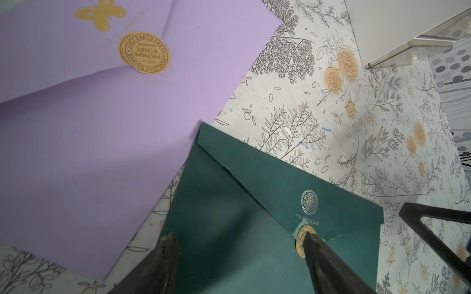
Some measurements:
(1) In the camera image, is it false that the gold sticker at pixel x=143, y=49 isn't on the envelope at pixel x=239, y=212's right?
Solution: no
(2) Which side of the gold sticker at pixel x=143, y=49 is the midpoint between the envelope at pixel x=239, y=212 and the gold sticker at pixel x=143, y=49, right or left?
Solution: right
